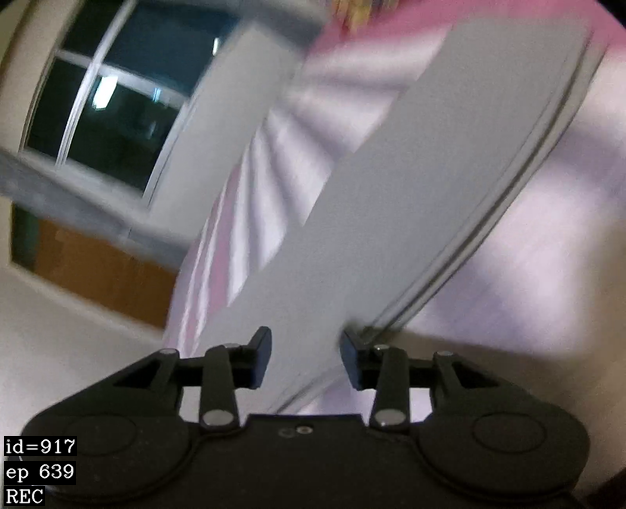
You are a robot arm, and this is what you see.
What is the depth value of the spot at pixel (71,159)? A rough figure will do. Its depth is about 1.6 m.
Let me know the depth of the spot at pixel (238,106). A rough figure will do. About 1.8 m.
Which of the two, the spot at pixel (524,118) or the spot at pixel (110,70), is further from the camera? I'd go with the spot at pixel (110,70).
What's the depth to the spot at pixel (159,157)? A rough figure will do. Somewhere near 1.9 m.
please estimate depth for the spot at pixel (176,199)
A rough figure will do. 2.0 m or so.
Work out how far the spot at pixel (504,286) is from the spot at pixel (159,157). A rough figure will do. approx 2.3 m
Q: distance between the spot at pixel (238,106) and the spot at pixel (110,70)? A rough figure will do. Close to 1.1 m.
